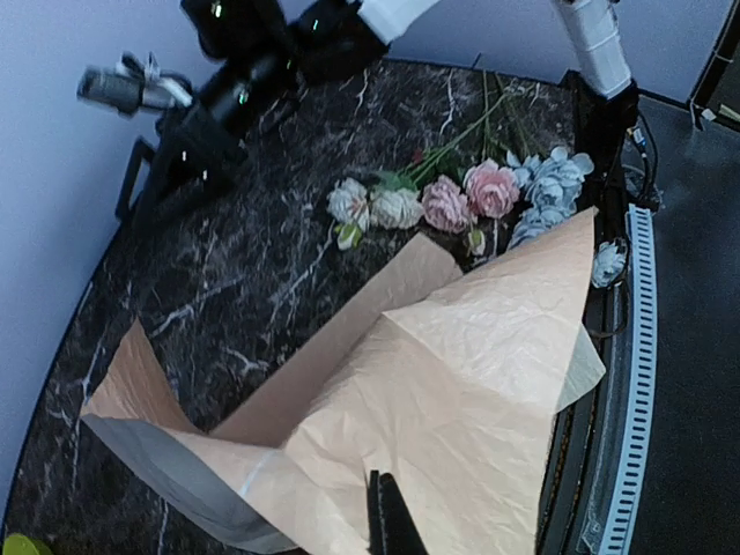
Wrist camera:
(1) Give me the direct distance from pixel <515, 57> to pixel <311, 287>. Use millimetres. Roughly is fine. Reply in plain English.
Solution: Measured point to point, pixel <515, 57> and pixel <311, 287> are 627 mm apart.
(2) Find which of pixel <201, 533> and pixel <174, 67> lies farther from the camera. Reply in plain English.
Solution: Checking pixel <201, 533> against pixel <174, 67>, the farther from the camera turns out to be pixel <174, 67>.
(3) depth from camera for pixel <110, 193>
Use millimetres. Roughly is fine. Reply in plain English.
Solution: Along the camera's viewing axis, pixel <110, 193> is 586 mm out.
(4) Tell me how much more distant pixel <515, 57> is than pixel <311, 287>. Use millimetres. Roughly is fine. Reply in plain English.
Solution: From the viewpoint, pixel <515, 57> is farther than pixel <311, 287> by approximately 181 mm.
